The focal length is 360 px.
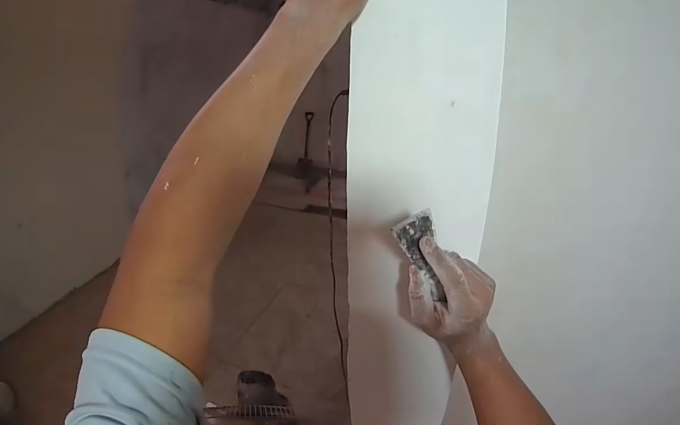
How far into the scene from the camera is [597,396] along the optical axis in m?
0.990

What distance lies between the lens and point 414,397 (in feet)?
1.723

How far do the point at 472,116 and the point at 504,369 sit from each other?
30.0 cm

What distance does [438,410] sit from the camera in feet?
1.745

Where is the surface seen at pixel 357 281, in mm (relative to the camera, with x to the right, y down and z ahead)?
(21, 88, 450)

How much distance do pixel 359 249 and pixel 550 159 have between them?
0.410m

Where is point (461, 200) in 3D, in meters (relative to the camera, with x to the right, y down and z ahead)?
(0.130, -0.011, 0.364)

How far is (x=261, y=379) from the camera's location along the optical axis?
3.031 feet

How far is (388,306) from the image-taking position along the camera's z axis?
44.9 centimetres

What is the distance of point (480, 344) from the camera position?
375 millimetres

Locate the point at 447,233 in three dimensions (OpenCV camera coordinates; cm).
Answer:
(11.7, 2.6, 38.1)

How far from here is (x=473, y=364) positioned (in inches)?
14.40

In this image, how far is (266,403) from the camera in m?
0.934

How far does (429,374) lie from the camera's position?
0.491 metres
